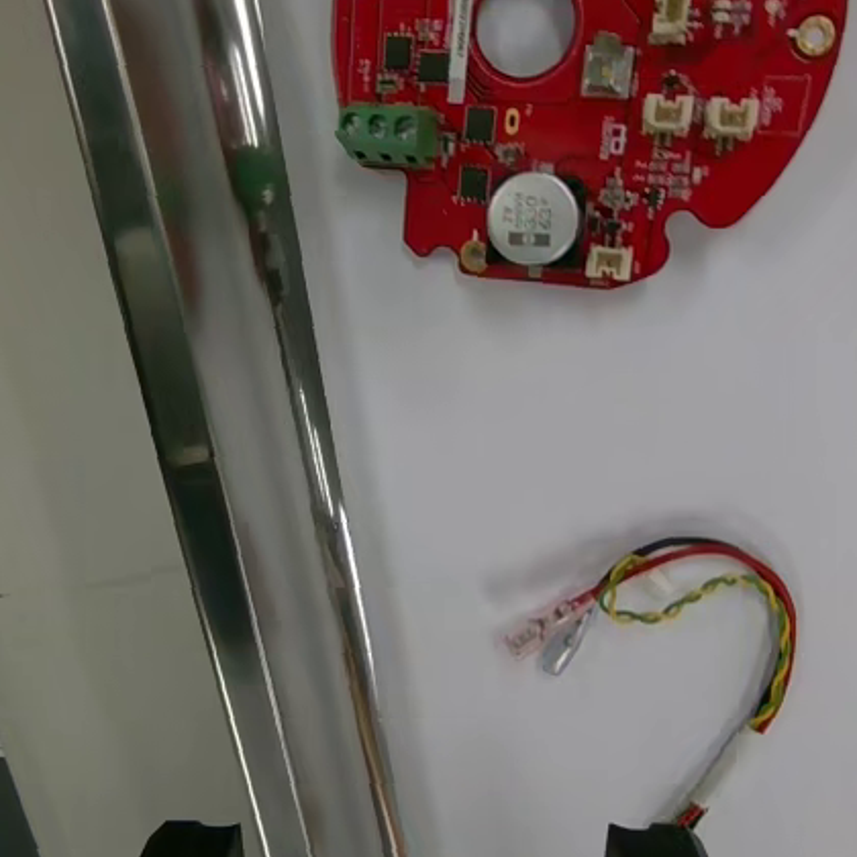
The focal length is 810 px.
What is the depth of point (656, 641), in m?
0.183
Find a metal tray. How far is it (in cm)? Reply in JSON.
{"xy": [180, 313], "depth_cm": 14.0}
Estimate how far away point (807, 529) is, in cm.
17.4
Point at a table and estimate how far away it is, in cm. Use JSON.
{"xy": [35, 417], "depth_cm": 18.0}
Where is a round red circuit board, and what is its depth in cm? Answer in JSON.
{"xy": [588, 27], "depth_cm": 14.2}
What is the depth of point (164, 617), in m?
0.192
